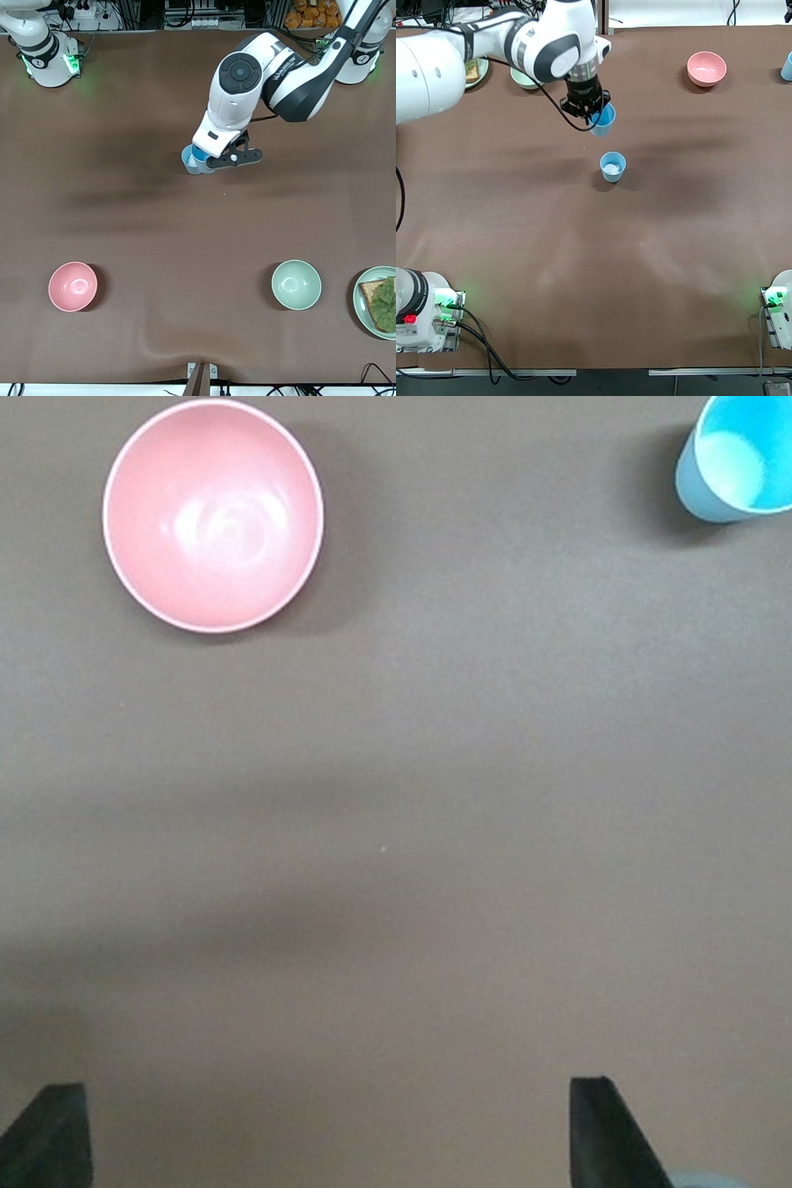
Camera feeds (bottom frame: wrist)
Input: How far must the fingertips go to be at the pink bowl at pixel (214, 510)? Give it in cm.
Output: 43.4 centimeters
